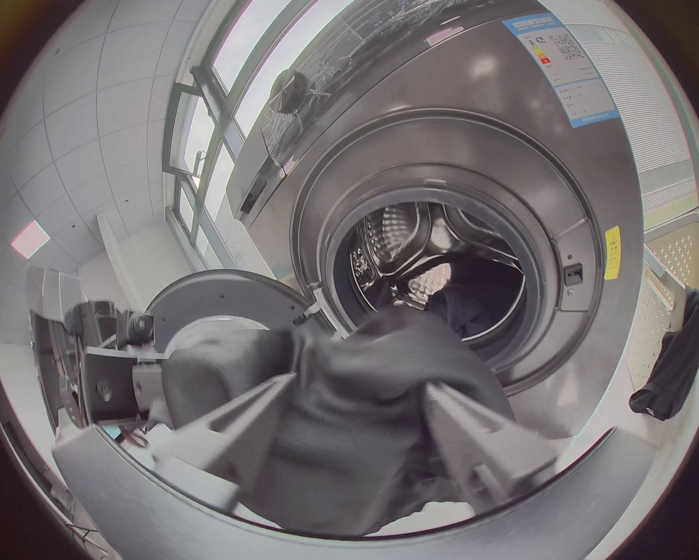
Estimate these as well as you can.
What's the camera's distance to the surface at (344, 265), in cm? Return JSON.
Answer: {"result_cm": 32.5}
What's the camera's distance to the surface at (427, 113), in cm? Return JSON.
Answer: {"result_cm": 12.6}
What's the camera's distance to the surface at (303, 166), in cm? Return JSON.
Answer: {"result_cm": 22.1}
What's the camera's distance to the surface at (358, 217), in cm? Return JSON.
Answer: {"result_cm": 22.7}
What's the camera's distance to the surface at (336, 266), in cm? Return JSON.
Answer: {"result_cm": 30.7}
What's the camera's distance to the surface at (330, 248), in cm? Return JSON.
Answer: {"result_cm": 27.9}
